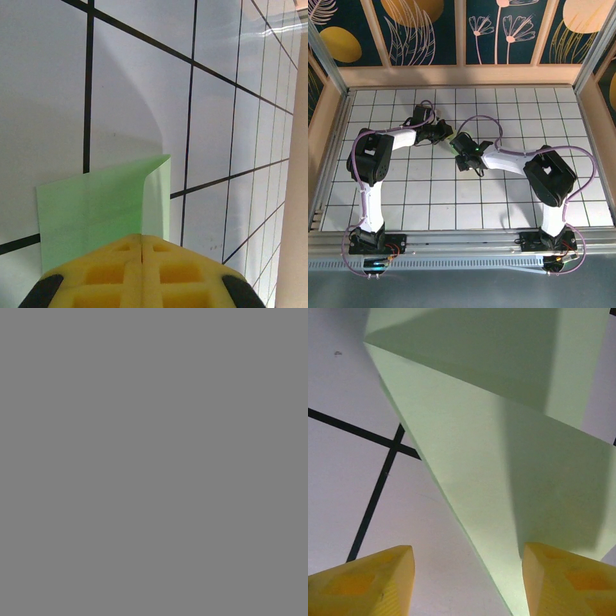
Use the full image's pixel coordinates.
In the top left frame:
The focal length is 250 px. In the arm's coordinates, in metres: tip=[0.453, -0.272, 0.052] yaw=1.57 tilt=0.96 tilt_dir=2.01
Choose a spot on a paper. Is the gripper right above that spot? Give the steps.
Paper: at (97, 205)
Where the gripper would land: (71, 224)
Offset right in the picture ≈ 0.016 m
Offset up in the picture ≈ 0.004 m
Picture right, in the arm's axes = (cos(yaw), sin(yaw)) = (cos(1.57), sin(1.57)) = (0.001, 1.000)
Picture up, in the arm's axes = (-sin(yaw), cos(yaw)) = (-1.000, 0.001)
Move = offset right × picture right + offset up × picture up = 0.016 × (0.001, 1.000) + 0.004 × (-1.000, 0.001) = (-0.004, 0.016) m
Target = tip + move = (0.453, -0.272) + (-0.004, 0.016) = (0.449, -0.256) m
Length of the move = √((-0.004)² + 0.016²) = 0.016 m
Lined up (within 0.02 m)? 0.016 < 0.02, so yes
